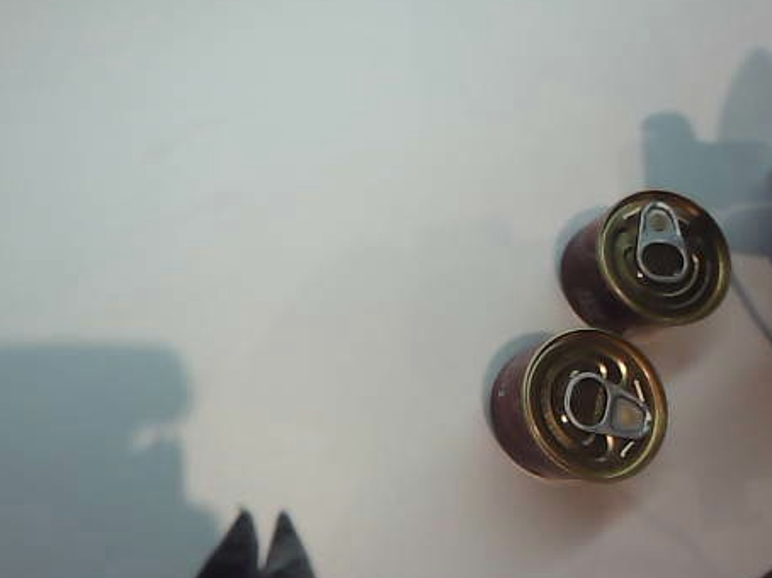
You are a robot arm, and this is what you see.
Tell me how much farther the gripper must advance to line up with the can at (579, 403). About 14.8cm, forward only.
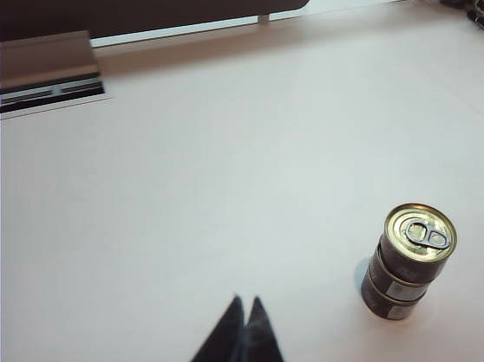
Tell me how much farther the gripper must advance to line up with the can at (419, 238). About 17.3cm, forward only.
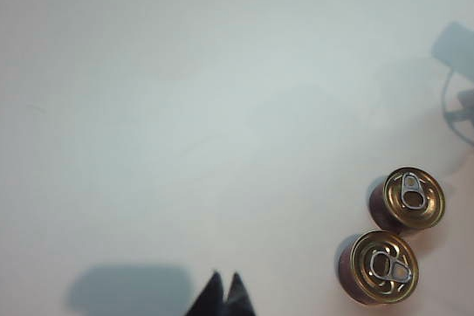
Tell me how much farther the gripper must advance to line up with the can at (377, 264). About 15.4cm, forward only.
